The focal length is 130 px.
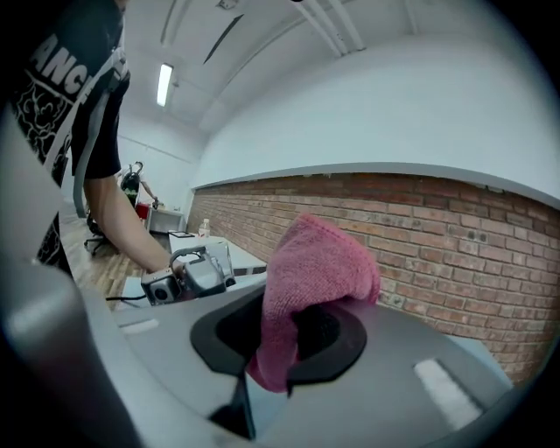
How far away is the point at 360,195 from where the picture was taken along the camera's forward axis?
63.0 cm

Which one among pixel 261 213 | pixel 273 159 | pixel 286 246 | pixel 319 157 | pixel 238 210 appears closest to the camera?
pixel 286 246

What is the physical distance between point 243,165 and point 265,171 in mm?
417

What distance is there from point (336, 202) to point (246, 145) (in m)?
1.197

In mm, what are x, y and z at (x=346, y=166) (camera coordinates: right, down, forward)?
(320, -276, 605)

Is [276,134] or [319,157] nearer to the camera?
[319,157]

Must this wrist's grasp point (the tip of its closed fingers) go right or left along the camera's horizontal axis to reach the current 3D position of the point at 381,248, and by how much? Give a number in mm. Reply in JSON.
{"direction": "right", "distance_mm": 463}

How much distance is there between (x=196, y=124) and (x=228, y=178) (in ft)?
10.532

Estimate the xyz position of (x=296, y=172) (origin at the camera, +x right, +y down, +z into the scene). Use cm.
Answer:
(8.9, -32.4, 85.3)

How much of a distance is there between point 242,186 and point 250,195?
0.235 metres

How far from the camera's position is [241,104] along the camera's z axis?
202.1 centimetres

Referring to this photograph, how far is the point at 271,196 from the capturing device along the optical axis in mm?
1079

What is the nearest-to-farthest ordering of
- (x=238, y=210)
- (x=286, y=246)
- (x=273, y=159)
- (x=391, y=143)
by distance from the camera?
(x=286, y=246), (x=391, y=143), (x=273, y=159), (x=238, y=210)

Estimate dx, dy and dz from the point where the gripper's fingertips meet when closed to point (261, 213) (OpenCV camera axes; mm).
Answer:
(-180, -114, 1016)

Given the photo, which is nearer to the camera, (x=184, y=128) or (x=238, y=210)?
(x=238, y=210)

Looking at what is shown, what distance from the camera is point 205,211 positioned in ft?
7.275

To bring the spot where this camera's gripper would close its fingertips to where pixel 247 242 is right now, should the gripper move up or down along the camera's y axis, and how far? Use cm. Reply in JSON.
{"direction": "down", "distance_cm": 14.6}

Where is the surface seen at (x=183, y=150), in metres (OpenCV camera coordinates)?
(-2.782, -1.983, 2.909)

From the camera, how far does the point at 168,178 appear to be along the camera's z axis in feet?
9.145

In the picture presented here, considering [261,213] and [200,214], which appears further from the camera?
[200,214]

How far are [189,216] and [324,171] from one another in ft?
12.128

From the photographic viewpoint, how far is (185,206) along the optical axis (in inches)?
124.74

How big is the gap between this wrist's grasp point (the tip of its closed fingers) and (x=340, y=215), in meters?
0.664

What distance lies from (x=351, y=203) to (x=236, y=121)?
2.326m

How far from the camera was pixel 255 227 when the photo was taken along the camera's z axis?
1.132m

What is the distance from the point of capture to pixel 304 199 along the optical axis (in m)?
0.861

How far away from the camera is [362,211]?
0.611 metres
